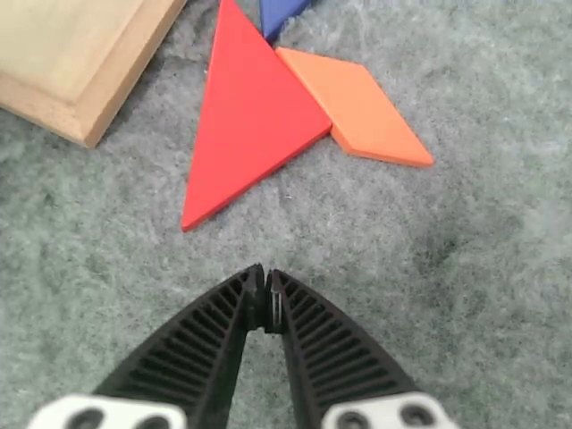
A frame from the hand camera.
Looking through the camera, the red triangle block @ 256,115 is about 15 centimeters away.
